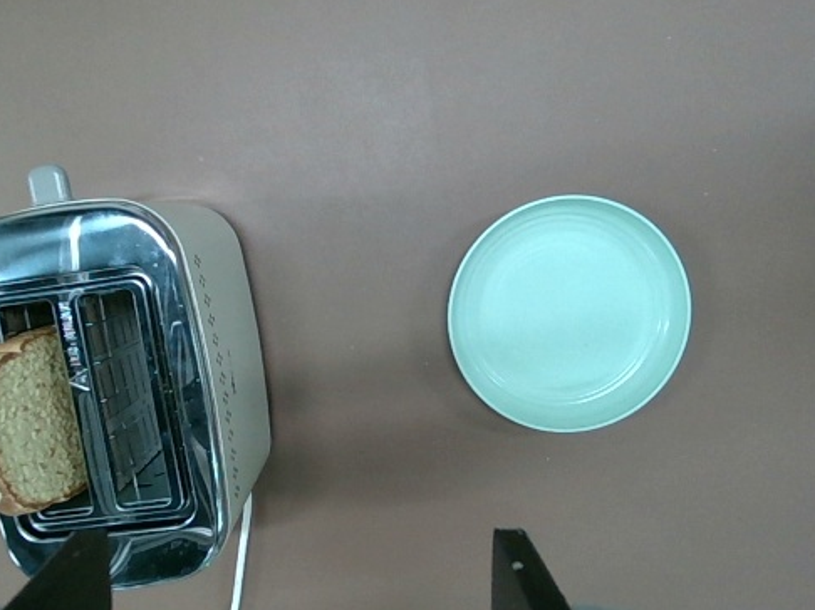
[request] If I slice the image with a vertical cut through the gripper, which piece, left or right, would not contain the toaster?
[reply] right
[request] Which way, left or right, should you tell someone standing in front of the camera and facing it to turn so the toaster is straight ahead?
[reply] right
